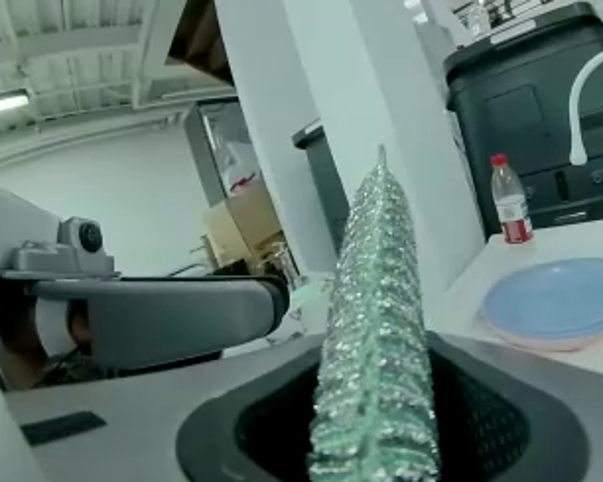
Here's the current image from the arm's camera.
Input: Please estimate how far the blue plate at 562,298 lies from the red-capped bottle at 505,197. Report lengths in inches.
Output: Somewhere around 9 in.
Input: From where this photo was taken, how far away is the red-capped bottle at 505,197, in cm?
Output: I'd estimate 50 cm.
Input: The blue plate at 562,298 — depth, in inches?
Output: Somewhere near 15 in.
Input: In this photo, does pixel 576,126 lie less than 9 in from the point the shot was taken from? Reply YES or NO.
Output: NO.
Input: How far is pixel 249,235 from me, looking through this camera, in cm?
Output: The camera is 158 cm from pixel 249,235.
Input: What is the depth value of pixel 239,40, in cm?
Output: Somewhere near 137 cm.
